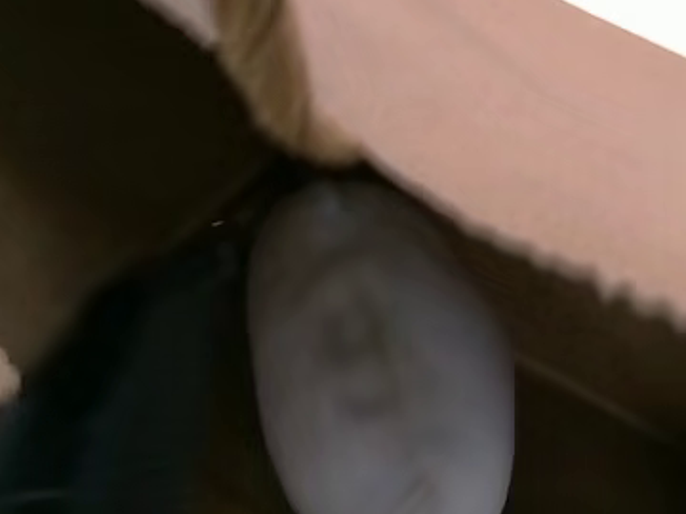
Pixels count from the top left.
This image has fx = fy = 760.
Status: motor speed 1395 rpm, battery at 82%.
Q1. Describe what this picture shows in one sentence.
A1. It is a blurry close-up of a pale grey, rounded object in a dark area, with a pinkish surface with a jagged edge above it and a tan piece near the top.

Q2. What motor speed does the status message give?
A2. The motor speed is 1395 rpm.

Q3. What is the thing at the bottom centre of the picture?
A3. It is a smooth, pale grey, rounded object with faint darker marks on it, but it's too blurry to say exactly what it is.

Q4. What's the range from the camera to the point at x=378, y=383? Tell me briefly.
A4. It's 10.1 centimetres away.

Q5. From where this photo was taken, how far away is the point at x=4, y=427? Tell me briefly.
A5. It's about 6.5 centimetres away.

